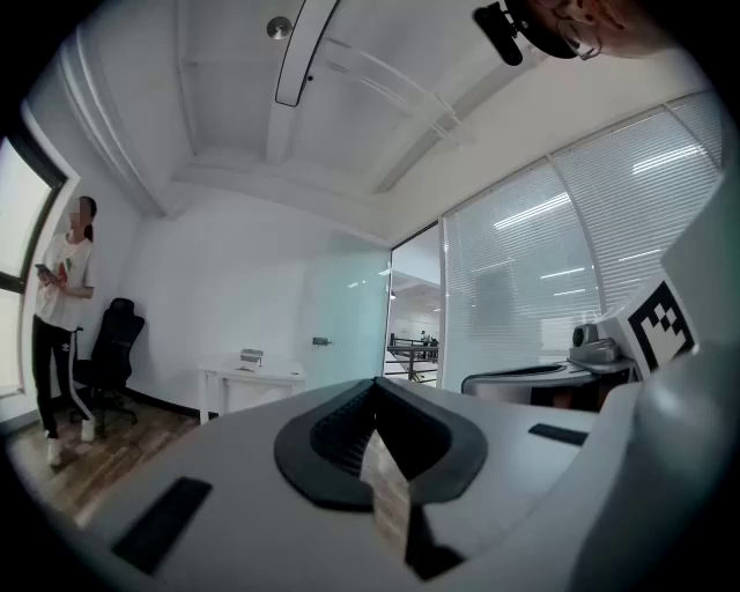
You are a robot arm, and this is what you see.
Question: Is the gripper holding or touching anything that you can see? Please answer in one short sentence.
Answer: No, I can't see it holding or touching any object.

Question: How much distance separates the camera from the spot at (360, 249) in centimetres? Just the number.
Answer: 219

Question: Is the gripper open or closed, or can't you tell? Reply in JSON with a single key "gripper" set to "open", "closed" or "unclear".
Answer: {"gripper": "unclear"}

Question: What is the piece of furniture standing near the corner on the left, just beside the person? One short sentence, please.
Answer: It is a black office chair.

